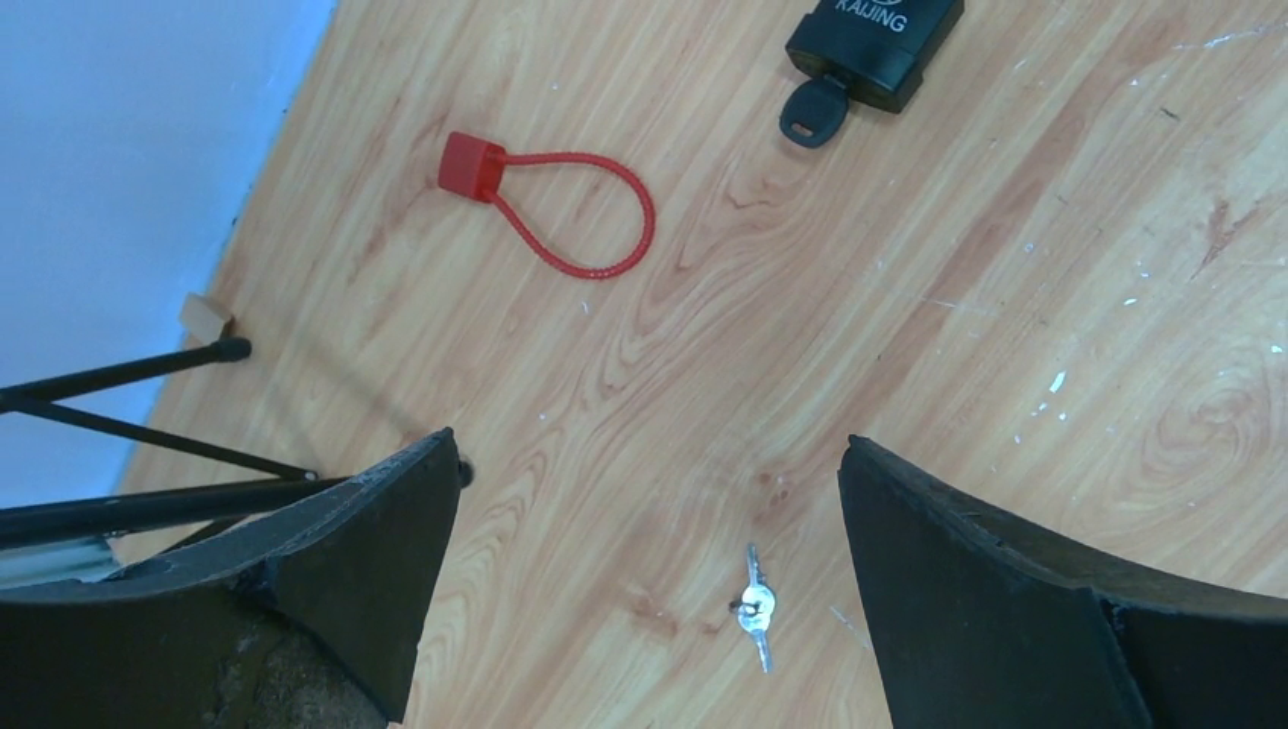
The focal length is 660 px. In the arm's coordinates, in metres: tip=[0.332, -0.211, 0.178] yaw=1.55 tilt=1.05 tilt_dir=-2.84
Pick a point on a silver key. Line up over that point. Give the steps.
Silver key: pixel (754, 608)
Where the gripper would land: (826, 437)
Gap right in the image: about -0.032 m
Gap up in the image: about -0.079 m
Image right, in the arm's axes = (cos(yaw), sin(yaw)) = (cos(1.55), sin(1.55)) = (0.021, 1.000)
Image up, in the arm's axes = (-sin(yaw), cos(yaw)) = (-1.000, 0.021)
Move = gap right * image right + gap up * image up = -0.032 * (0.021, 1.000) + (-0.079) * (-1.000, 0.021) = (0.078, -0.034) m
New position = tip + move = (0.332, -0.211) + (0.078, -0.034) = (0.410, -0.245) m
Length of the move = sqrt(0.078^2 + (-0.034)^2) = 0.085 m
Lined up to begin with (within 0.02 m)? 0.085 >= 0.02, so no
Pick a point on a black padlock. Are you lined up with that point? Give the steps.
Black padlock: pixel (864, 44)
Where the gripper would land: (826, 437)
Gap right in the image: about 0.026 m
Gap up in the image: about 0.158 m
Image right, in the arm's axes = (cos(yaw), sin(yaw)) = (cos(1.55), sin(1.55)) = (0.021, 1.000)
Image up, in the arm's axes = (-sin(yaw), cos(yaw)) = (-1.000, 0.021)
Move = gap right * image right + gap up * image up = 0.026 * (0.021, 1.000) + 0.158 * (-1.000, 0.021) = (-0.157, 0.029) m
New position = tip + move = (0.332, -0.211) + (-0.157, 0.029) = (0.175, -0.182) m
Length of the move = sqrt((-0.157)^2 + 0.029^2) = 0.160 m
Lined up (within 0.02 m)? 0.160 >= 0.02, so no
